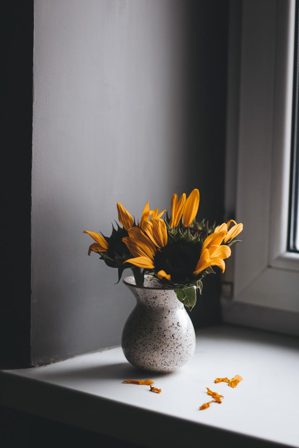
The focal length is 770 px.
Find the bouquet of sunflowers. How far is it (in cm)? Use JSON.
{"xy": [168, 246], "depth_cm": 119.5}
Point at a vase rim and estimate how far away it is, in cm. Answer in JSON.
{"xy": [142, 287], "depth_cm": 122.0}
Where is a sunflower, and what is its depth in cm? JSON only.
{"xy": [175, 252], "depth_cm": 119.1}
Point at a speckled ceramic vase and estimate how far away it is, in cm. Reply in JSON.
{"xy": [157, 329], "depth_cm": 123.0}
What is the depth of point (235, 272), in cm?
159.1
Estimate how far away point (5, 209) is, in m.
1.259
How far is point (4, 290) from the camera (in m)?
1.272
